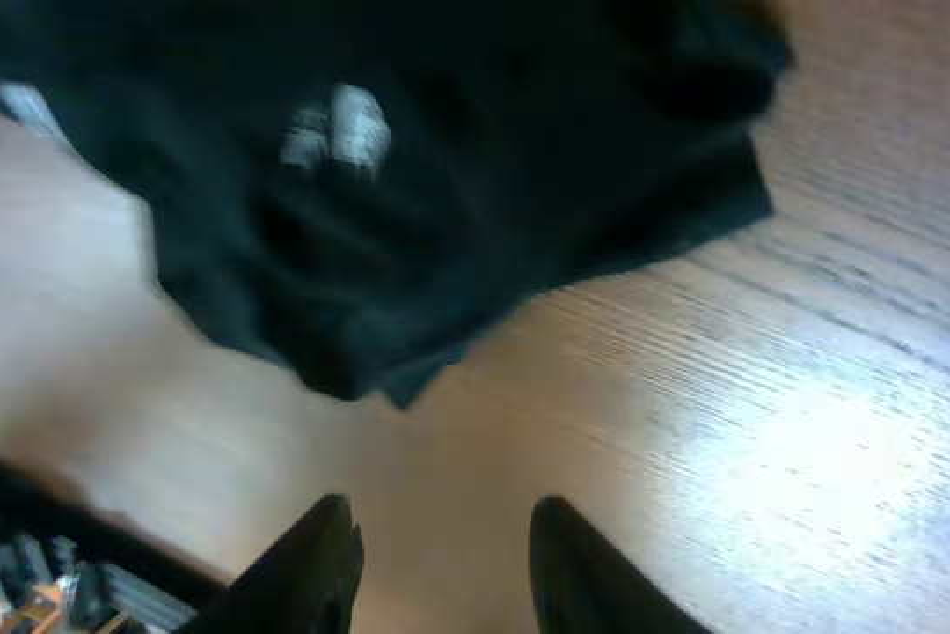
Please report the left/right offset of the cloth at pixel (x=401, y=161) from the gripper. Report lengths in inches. 0.4 inches to the left.
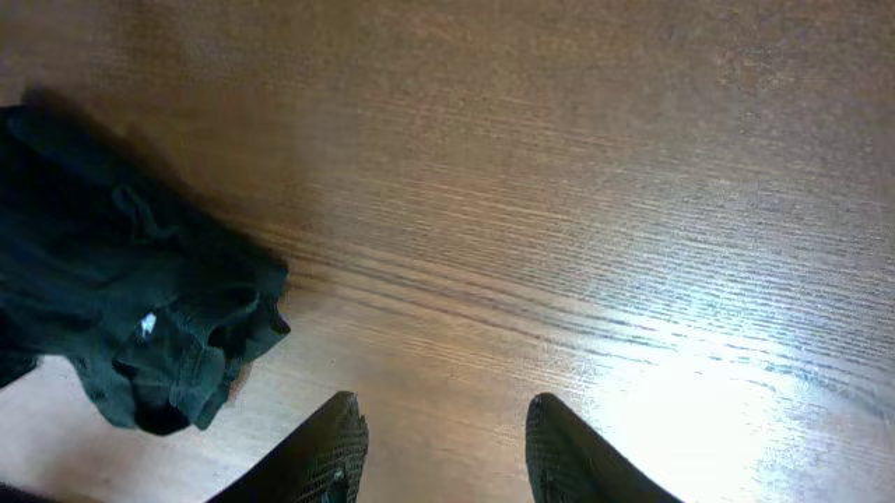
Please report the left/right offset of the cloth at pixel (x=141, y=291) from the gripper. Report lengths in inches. 6.0 inches to the left.
